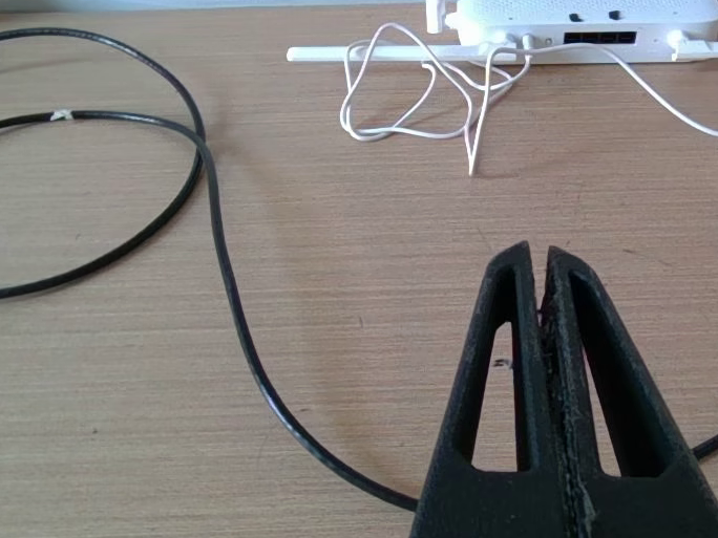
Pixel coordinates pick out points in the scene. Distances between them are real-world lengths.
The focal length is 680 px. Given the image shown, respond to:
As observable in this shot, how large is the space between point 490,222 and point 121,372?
21.5cm

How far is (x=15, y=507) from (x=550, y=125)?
371 mm

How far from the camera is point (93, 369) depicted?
1.213 feet

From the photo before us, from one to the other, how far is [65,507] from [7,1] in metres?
0.540

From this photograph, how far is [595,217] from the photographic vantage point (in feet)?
1.282

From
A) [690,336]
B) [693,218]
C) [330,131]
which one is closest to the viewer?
[690,336]

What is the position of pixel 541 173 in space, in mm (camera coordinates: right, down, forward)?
(117, -61, 424)

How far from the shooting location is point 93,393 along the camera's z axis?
359mm

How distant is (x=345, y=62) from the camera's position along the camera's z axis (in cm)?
53.3

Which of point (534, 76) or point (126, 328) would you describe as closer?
point (126, 328)

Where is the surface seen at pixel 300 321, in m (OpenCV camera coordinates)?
(-0.029, 0.028, 0.371)

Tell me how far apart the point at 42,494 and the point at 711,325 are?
327 millimetres

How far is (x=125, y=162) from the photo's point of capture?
48.8 cm

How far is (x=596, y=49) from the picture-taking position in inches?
19.38

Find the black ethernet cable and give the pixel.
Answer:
(227, 257)

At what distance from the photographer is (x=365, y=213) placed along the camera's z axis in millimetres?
423

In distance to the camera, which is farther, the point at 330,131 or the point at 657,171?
the point at 330,131

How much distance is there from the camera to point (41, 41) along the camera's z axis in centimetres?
62.4
